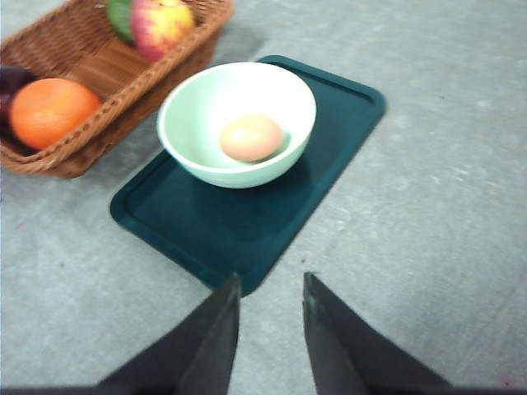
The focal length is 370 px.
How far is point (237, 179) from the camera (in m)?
0.290
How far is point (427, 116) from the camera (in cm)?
38.4
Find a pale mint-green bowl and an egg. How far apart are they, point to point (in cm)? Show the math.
Pale mint-green bowl: at (224, 92), depth ≈ 35.2 cm
Egg: at (251, 136), depth ≈ 32.4 cm
Gap across the image ≈ 5.3 cm
Depth gap = 35.2 - 32.4 = 2.8 cm
Total distance = √(gap across the image² + depth gap²) = √(5.3² + 2.8²) = 6.0 cm
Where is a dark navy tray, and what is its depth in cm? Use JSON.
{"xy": [218, 232], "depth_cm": 32.3}
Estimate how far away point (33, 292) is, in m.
0.310
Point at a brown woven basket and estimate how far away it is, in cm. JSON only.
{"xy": [72, 43], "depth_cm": 45.2}
